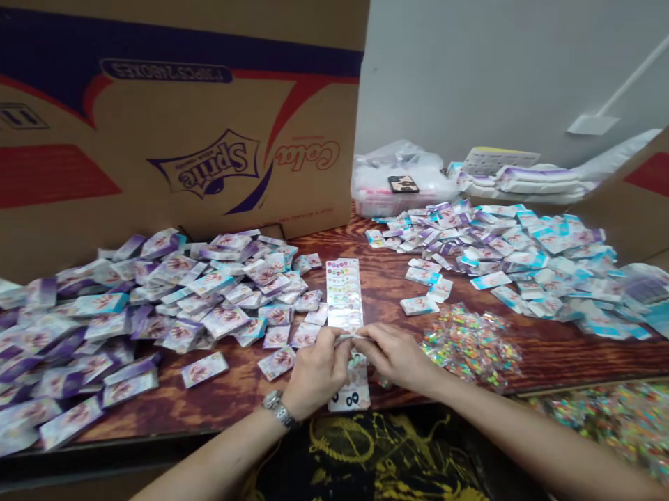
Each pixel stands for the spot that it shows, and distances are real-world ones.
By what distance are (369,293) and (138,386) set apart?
438mm

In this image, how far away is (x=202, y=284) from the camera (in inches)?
15.38

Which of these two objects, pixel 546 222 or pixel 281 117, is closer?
pixel 281 117

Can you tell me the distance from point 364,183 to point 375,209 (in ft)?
0.37

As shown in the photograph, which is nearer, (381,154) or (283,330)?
(283,330)

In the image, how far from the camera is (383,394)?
13.89 inches

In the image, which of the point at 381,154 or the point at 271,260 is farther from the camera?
the point at 381,154

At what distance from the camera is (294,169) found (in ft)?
1.57

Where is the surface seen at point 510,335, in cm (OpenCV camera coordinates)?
(37.0, 23.7, 42.3)

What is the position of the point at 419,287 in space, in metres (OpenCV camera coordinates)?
(0.209, 0.121, 0.520)

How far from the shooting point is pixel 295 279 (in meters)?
0.47

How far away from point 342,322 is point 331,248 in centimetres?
28.2

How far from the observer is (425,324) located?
1.455ft

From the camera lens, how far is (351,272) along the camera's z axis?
53.1 cm

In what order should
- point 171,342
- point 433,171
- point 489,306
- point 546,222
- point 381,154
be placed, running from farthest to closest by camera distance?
point 381,154 → point 433,171 → point 546,222 → point 489,306 → point 171,342

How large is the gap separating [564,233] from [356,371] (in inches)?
25.60

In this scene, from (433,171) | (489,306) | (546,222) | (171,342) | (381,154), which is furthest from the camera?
(381,154)

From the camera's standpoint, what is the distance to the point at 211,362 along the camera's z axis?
1.266ft

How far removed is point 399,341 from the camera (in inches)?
10.76

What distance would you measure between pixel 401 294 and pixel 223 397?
1.320ft

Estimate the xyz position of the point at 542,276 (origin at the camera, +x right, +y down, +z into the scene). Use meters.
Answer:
(0.504, 0.084, 0.482)

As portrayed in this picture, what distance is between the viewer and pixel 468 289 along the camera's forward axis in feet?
1.70

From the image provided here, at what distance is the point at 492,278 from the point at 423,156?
24.94 inches
